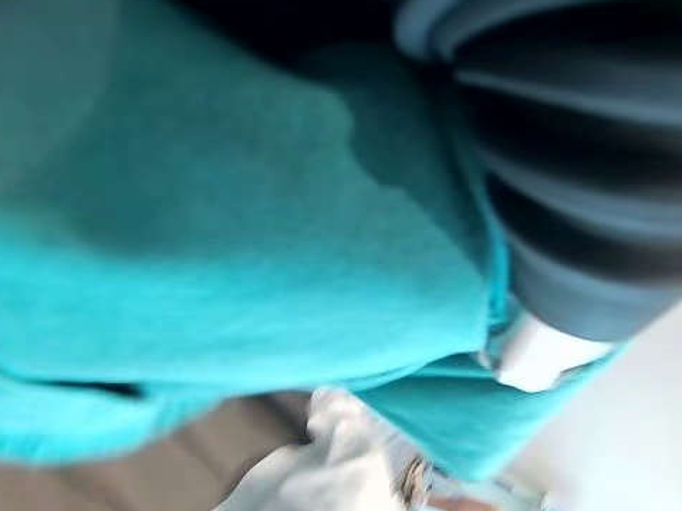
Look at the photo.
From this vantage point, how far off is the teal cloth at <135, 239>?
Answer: roughly 7.8 centimeters
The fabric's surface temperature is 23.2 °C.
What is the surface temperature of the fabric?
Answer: The fabric's surface temperature is 23.2 °C.
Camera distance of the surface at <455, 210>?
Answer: roughly 8.8 centimeters
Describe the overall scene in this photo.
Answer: A large piece of teal fabric fills much of the blurry view, with a dark, ribbed object at the upper right that has a pale tip near the cloth. Below are a brownish surface and some whitish, crumpled-looking material, and the lower right corner is a pale, plain area.
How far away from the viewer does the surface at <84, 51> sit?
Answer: roughly 7.8 centimeters
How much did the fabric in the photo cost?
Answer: Can't tell from the photo.
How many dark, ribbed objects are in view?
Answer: One.
